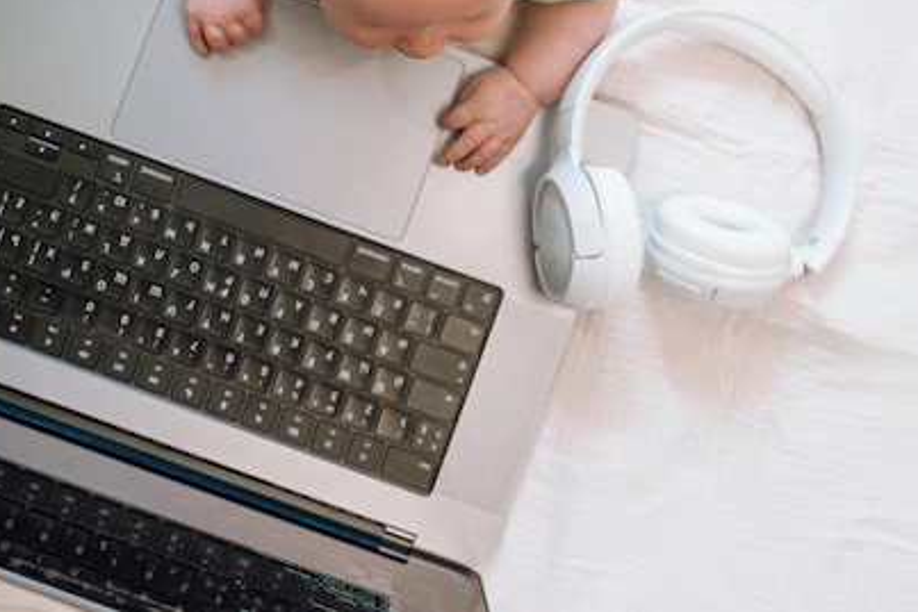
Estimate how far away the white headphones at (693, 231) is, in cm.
78.1
